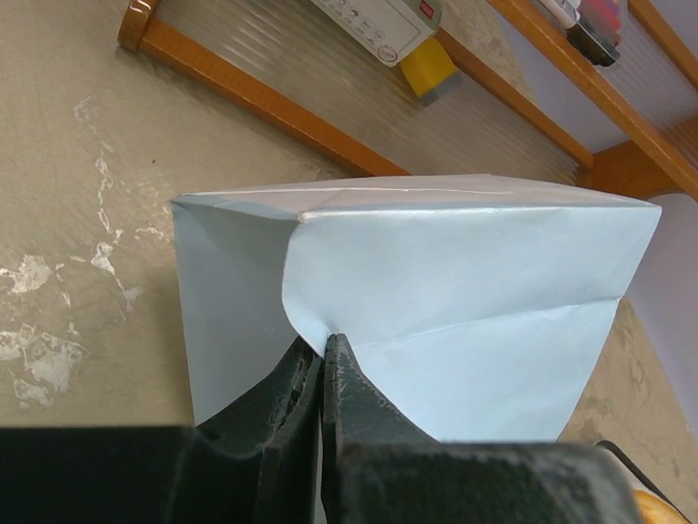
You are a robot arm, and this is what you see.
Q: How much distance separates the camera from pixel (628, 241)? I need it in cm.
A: Depth: 22.2 cm.
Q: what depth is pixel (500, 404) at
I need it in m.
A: The camera is 0.237 m from pixel (500, 404).
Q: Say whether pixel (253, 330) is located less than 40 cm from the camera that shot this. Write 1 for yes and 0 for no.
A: 1
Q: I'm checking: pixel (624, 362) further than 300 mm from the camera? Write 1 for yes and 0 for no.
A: 1
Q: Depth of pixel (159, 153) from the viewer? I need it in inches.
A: Maybe 11.3 in.
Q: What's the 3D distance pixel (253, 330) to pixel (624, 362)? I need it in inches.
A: About 21.0 in, straight-line.
